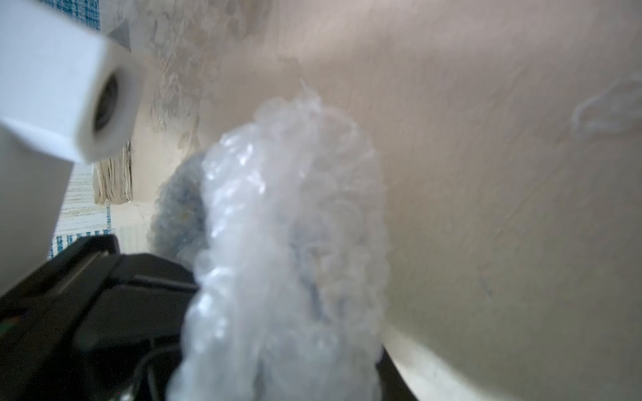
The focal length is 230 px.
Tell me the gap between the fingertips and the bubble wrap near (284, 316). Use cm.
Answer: About 4.3 centimetres.
